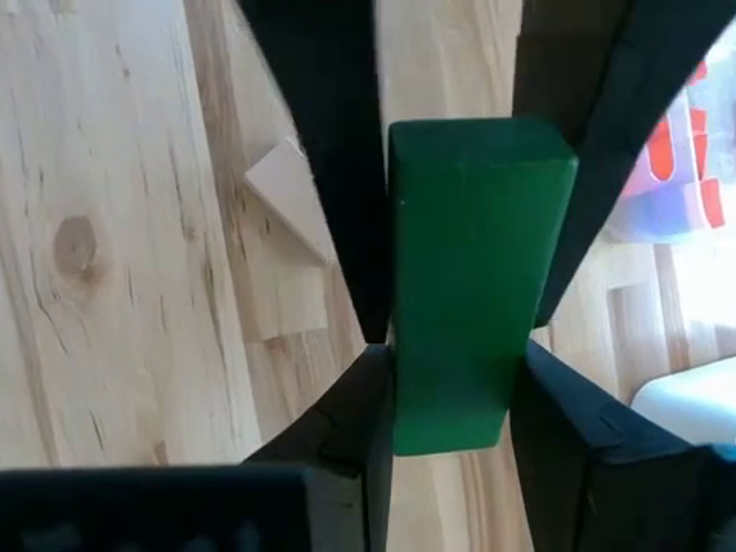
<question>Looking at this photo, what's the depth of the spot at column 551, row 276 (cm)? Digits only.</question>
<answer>9.3</answer>
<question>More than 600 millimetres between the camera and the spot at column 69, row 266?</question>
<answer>no</answer>
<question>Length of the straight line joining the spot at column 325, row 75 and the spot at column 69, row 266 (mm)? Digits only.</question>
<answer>214</answer>
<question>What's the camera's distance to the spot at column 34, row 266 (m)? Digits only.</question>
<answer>0.232</answer>
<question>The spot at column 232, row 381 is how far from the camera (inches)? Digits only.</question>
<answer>10.0</answer>
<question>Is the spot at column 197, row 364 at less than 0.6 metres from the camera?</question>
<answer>yes</answer>
